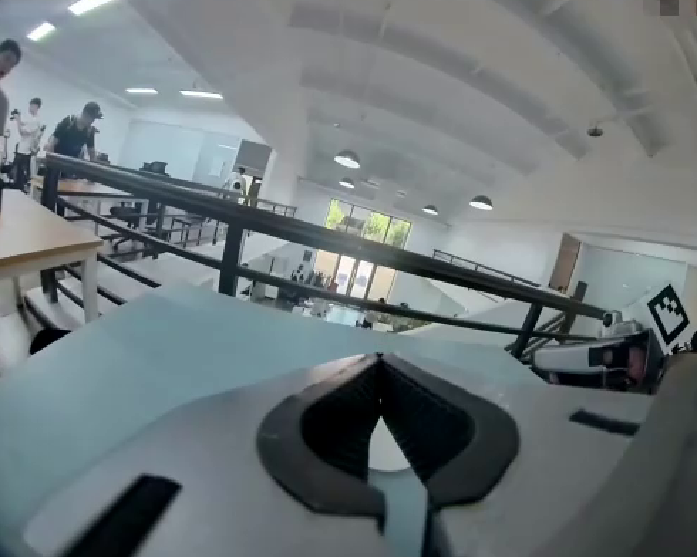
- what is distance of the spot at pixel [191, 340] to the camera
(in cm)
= 39.5
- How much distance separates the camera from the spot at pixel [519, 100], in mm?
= 2093
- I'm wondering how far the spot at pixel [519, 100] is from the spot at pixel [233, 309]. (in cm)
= 448.3
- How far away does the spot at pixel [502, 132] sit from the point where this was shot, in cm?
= 302.8
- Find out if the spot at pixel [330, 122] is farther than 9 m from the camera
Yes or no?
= no
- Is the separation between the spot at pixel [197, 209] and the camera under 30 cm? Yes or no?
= no
